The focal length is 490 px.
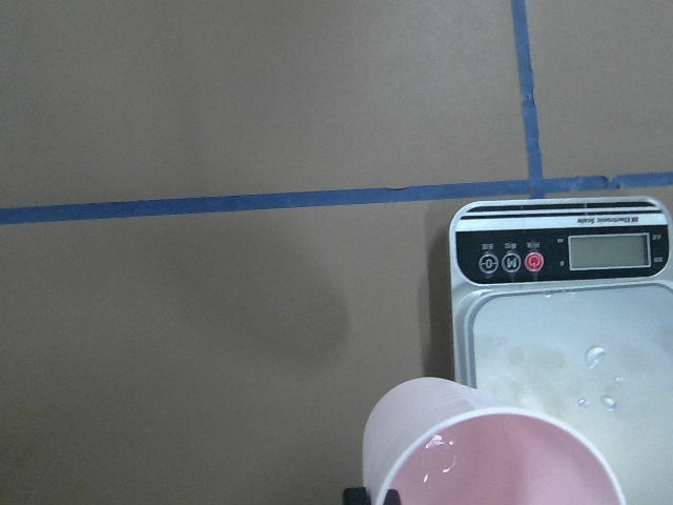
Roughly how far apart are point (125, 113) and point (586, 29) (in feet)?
1.036

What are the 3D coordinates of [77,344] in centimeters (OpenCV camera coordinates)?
(-16.1, 5.5, 30.2)

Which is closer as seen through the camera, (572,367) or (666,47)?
(572,367)

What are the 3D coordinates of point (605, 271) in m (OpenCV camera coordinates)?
(0.169, 0.010, 0.308)

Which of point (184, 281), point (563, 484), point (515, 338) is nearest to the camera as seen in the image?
point (563, 484)

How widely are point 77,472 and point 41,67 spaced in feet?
0.831

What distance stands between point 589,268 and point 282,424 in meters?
0.217

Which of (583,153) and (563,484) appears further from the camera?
(583,153)

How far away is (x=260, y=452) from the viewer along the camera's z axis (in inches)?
12.16

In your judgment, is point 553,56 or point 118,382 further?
point 553,56

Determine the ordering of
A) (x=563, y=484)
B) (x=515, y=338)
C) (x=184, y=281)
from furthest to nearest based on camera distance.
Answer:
(x=184, y=281) > (x=515, y=338) > (x=563, y=484)

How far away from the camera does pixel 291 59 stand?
320 millimetres

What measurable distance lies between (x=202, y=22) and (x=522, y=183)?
236mm

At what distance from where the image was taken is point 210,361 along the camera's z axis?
30.8cm

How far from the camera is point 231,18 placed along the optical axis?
0.318 metres

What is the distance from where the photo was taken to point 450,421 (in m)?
0.181

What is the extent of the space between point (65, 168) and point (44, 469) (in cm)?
18.6

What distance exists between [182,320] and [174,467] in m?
0.091

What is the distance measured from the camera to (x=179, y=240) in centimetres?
31.0

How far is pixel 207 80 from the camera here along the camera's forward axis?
1.034 feet

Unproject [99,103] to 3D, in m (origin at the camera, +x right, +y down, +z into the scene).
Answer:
(-0.150, -0.096, 0.309)

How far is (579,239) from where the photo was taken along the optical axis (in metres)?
0.308

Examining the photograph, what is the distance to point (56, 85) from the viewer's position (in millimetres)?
307
